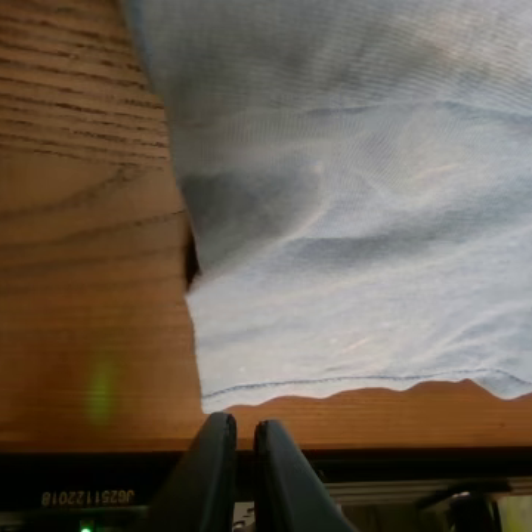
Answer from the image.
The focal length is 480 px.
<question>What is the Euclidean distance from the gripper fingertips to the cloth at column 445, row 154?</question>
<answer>0.077 m</answer>
